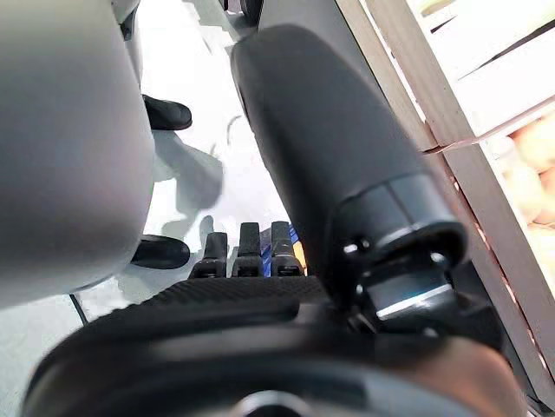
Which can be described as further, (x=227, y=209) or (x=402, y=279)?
(x=227, y=209)

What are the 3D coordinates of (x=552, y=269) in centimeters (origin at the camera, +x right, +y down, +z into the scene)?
(31.9, 7.7, 29.7)

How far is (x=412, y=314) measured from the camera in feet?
0.179

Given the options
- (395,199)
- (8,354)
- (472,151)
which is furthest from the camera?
(8,354)

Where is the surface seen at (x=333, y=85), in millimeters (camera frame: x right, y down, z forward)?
(15, -30, 66)

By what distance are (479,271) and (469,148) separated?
0.198 m

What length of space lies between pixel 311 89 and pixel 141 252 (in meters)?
0.595

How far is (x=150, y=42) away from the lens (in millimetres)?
602

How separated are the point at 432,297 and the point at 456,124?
0.335m

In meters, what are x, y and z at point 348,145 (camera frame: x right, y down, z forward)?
(0.016, -0.012, 0.057)

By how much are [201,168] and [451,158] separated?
48.4 cm

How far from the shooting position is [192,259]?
600 millimetres

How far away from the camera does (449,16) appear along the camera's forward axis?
350 mm

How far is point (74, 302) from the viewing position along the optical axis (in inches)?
20.95

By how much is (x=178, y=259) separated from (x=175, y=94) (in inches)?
14.84

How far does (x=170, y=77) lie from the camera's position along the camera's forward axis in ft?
1.994

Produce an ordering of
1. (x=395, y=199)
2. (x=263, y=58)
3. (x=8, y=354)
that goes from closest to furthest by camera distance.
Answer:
(x=395, y=199) < (x=263, y=58) < (x=8, y=354)

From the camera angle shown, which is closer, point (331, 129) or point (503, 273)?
point (331, 129)

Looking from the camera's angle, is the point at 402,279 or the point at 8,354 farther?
the point at 8,354

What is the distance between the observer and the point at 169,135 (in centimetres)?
60.1

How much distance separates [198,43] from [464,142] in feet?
1.970

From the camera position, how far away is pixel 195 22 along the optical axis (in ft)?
2.062

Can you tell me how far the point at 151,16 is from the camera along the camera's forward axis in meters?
0.605
